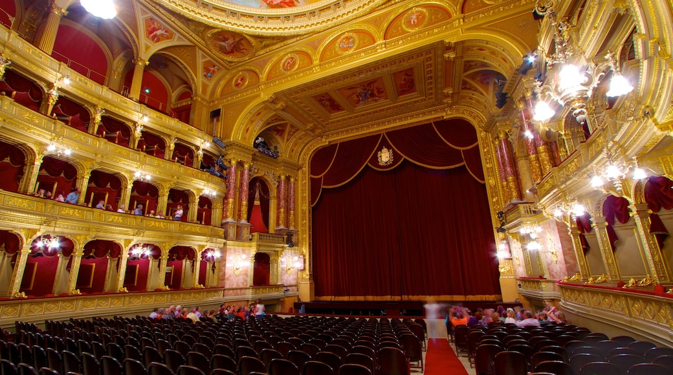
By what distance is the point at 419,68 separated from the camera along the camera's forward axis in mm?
15375

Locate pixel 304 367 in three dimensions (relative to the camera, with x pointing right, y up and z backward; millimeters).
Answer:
(-330, -1859, -3336)

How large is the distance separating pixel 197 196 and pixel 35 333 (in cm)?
1017

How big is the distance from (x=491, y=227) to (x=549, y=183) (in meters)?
7.41

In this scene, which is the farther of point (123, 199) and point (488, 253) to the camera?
point (488, 253)

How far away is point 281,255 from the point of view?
18125 millimetres

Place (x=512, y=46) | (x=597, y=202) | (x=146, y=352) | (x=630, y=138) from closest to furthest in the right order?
1. (x=146, y=352)
2. (x=630, y=138)
3. (x=597, y=202)
4. (x=512, y=46)

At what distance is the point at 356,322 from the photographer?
888cm

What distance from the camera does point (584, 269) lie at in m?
8.84

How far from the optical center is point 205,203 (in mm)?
17094

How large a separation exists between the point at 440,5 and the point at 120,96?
1376cm

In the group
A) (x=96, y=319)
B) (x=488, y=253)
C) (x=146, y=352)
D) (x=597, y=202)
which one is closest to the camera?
(x=146, y=352)

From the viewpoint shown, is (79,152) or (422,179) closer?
(79,152)

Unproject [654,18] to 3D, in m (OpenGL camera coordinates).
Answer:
(4.61, 2.45, -4.69)

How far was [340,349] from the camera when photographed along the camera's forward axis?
14.4ft

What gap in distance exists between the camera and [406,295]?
17641 mm

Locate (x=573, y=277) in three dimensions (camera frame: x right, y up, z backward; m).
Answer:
(6.85, -2.62, -9.37)

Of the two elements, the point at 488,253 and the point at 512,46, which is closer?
the point at 512,46

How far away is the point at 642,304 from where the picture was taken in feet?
18.6

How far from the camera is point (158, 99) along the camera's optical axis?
18.0 meters

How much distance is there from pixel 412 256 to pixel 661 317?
43.2 feet

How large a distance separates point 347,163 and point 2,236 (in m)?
15.4

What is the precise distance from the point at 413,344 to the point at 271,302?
12598mm
